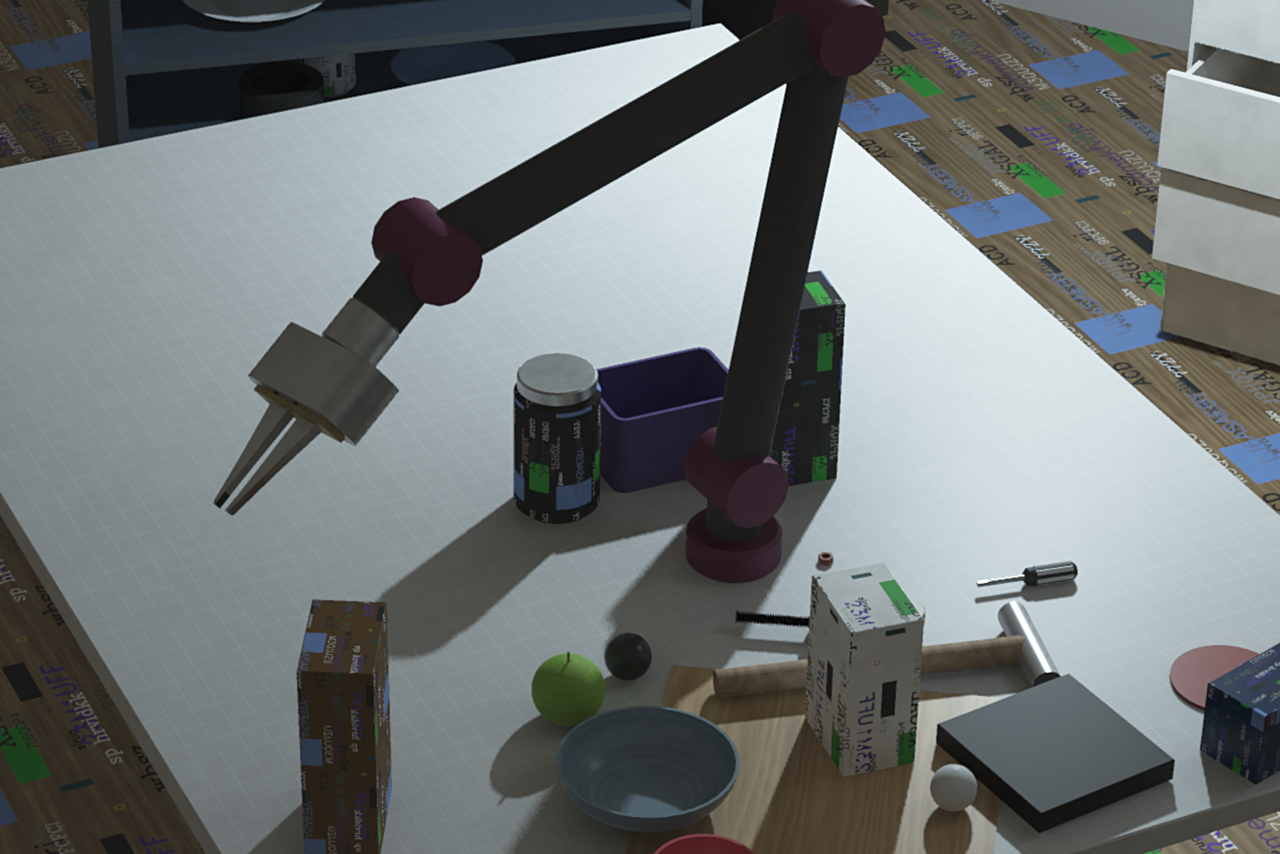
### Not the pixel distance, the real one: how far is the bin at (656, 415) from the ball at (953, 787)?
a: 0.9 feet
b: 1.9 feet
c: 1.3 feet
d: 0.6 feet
b

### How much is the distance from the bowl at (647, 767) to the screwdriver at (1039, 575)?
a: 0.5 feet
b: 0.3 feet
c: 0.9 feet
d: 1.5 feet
d

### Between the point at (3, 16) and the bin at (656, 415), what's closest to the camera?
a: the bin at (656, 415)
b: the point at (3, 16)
a

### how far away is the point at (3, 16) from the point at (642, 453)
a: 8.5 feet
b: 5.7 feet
a

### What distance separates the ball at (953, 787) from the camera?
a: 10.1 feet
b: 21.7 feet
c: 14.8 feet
a

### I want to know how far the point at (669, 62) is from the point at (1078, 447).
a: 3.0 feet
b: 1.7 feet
a

